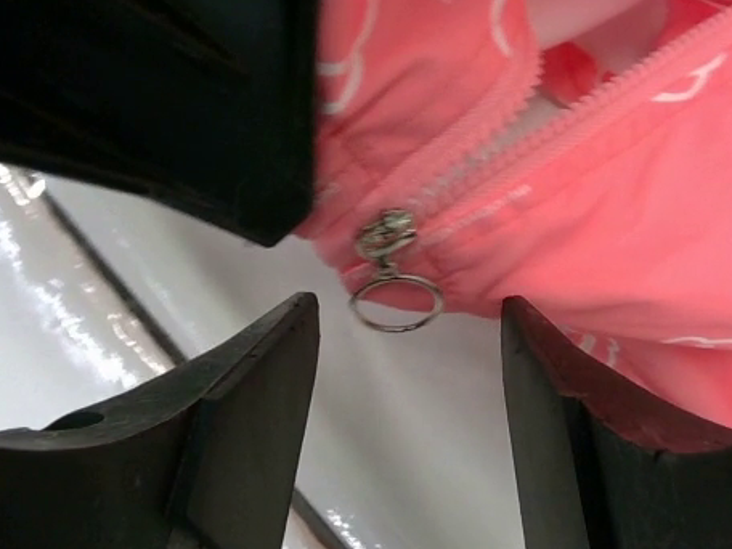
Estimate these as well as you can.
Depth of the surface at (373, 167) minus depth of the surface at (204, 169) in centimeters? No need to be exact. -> 2 centimetres behind.
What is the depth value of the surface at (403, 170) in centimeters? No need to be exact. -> I'd say 12 centimetres.
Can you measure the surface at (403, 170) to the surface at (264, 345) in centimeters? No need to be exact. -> Around 4 centimetres.
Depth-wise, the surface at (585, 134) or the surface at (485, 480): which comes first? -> The surface at (585, 134).
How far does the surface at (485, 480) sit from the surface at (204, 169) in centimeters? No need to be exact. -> Somewhere around 18 centimetres.
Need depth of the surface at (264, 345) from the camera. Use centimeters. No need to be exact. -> It's about 11 centimetres away.
